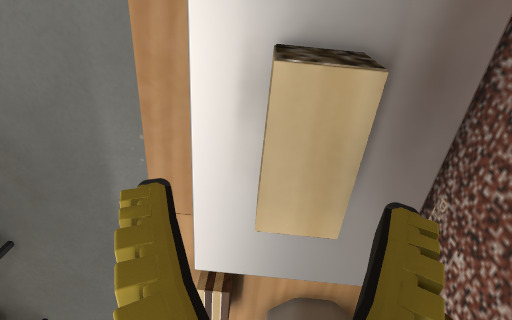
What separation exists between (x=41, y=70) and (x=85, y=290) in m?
1.416

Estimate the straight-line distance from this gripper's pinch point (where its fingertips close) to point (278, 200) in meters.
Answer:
0.049

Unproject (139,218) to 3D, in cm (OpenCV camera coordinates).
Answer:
(-3.9, 2.0, 10.1)

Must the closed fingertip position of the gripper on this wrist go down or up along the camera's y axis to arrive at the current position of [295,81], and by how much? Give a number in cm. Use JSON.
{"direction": "up", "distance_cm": 6.1}

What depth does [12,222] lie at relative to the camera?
1.658 meters

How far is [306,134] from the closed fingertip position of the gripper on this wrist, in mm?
50

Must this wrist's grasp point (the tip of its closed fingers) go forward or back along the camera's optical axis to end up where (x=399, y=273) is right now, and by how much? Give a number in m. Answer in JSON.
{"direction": "back", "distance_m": 0.030}

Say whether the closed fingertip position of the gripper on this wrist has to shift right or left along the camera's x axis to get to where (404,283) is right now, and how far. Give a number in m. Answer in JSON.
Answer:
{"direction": "right", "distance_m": 0.035}

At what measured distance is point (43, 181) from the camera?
1.505 meters

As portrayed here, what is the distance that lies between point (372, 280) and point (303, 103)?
81 millimetres

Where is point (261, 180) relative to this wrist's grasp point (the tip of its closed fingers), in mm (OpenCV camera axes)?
(-5, -15, 42)

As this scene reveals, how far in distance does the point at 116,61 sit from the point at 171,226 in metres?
1.274

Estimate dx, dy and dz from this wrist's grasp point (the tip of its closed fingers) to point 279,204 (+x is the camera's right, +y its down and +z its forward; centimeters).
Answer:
(0.6, -0.1, 5.0)

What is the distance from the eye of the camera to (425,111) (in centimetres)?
17.9

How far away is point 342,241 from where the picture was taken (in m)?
0.235

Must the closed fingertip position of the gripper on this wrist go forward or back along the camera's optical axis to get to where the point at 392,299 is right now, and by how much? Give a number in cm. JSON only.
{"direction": "back", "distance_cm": 3.8}

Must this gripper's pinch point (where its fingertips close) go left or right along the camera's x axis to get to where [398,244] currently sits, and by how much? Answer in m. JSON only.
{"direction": "right", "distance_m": 0.040}

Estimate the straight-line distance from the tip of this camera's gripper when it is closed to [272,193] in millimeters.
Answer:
47

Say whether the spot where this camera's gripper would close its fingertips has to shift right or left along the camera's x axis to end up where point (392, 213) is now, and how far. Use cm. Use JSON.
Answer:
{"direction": "right", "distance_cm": 4.5}

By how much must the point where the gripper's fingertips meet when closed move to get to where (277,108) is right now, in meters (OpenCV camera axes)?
(0.002, -0.050, 0.021)
